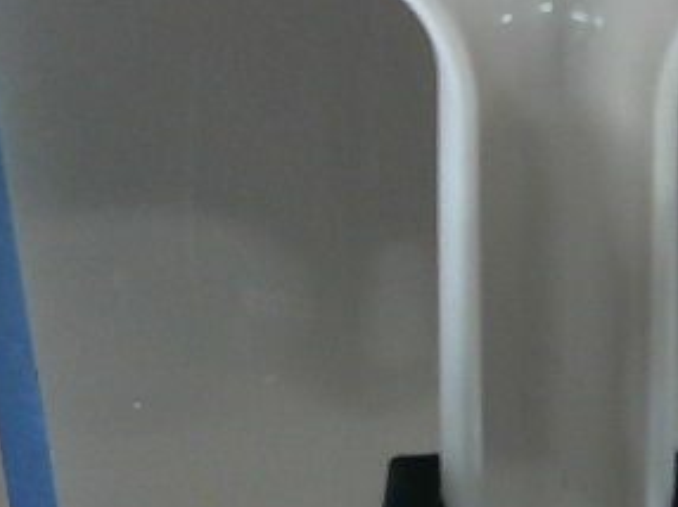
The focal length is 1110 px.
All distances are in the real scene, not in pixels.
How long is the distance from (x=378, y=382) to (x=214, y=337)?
0.114ft

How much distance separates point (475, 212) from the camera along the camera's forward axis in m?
0.149

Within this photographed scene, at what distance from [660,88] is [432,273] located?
0.286ft

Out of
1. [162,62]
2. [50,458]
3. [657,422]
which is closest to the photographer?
[657,422]

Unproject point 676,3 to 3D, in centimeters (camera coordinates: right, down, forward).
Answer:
(4.5, -3.3, 14.3)

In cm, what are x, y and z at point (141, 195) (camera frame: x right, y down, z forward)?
(-3.8, -1.1, 22.0)

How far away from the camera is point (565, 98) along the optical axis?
0.149 m

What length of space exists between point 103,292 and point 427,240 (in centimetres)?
6.5

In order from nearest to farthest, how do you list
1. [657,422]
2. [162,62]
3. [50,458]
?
[657,422]
[162,62]
[50,458]

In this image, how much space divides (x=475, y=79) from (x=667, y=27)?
0.087ft

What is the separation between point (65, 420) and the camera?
23.8 cm

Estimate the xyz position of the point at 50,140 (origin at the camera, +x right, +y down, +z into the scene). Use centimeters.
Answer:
(-5.4, -2.1, 21.6)

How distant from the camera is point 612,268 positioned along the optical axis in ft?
0.489

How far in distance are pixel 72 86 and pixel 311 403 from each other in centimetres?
7.9

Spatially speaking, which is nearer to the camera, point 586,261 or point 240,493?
point 586,261

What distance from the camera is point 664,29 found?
0.471 ft

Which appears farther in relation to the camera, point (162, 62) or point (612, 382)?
point (162, 62)

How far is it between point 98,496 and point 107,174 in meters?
0.072

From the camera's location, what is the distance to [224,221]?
0.725ft

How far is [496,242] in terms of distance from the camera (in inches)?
5.91

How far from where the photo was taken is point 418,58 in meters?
0.208

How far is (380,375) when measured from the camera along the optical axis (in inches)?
9.15

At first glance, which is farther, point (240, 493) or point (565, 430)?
point (240, 493)
